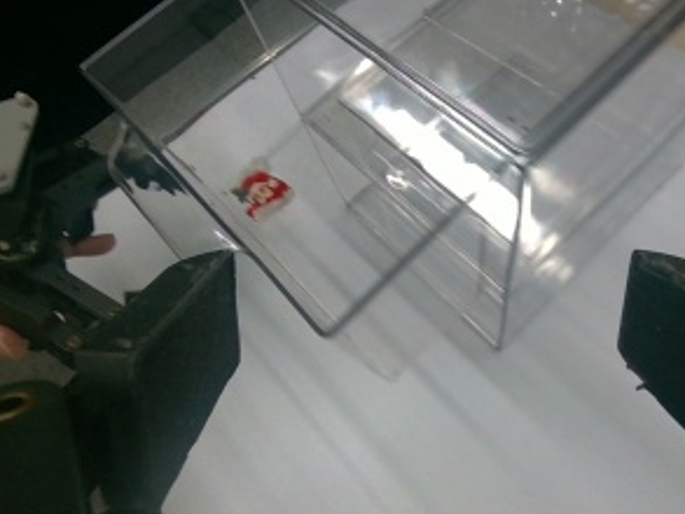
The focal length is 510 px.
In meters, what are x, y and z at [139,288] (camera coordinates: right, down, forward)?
(-0.156, 0.024, 0.406)

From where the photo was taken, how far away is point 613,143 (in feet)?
0.55

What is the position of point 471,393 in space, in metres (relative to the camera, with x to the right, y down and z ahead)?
(0.081, 0.085, 0.314)

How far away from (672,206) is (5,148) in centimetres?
38.1

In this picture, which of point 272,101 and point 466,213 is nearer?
point 466,213

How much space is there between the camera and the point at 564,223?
0.657 feet

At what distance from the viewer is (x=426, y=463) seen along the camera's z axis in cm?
30.5

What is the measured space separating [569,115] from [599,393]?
0.743 feet

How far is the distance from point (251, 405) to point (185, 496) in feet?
0.22

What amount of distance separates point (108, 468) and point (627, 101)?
15.6 cm

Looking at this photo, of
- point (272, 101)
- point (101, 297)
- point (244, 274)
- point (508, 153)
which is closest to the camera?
point (508, 153)

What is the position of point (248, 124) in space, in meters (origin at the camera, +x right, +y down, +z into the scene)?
(-0.080, -0.114, 0.445)

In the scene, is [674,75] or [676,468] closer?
[674,75]

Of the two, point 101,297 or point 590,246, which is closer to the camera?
point 101,297

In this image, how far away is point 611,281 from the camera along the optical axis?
0.32 metres

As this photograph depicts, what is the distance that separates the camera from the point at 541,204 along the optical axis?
15.5cm

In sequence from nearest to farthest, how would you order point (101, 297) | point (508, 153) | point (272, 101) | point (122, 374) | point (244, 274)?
point (122, 374), point (508, 153), point (101, 297), point (244, 274), point (272, 101)

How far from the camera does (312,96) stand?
27.6 centimetres

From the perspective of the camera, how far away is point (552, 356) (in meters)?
0.31

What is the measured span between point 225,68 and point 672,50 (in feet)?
0.60

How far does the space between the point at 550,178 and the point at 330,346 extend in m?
0.23

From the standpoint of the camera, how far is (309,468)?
32.2 centimetres

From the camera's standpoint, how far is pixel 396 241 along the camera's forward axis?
0.37m
